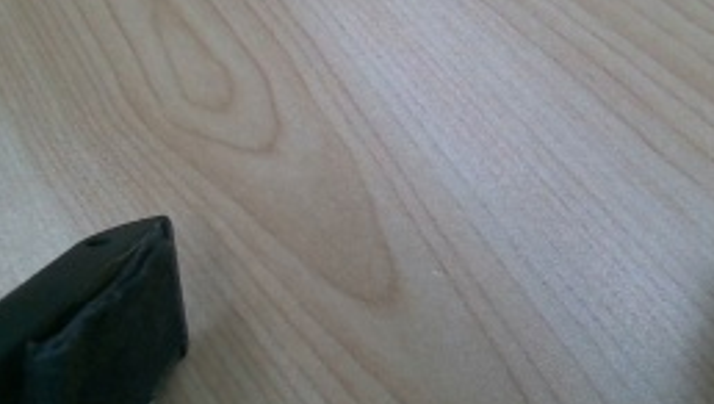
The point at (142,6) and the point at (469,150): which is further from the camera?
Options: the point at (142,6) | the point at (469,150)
the point at (142,6)
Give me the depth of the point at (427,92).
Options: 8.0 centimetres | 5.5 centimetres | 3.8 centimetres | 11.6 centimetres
11.6 centimetres
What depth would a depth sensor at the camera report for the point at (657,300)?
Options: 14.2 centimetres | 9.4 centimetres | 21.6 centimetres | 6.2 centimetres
9.4 centimetres
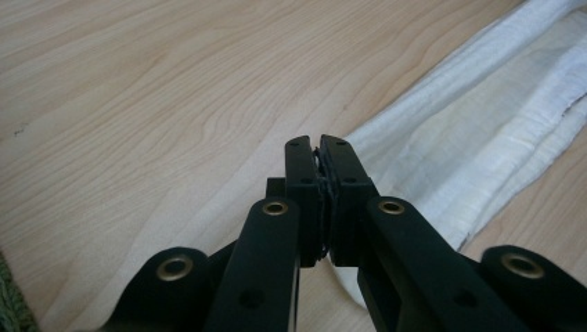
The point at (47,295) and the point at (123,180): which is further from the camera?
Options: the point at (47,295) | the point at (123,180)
the point at (123,180)
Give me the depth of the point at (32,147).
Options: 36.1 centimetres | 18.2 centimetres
18.2 centimetres
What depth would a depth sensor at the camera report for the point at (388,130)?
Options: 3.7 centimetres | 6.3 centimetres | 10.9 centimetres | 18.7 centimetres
18.7 centimetres
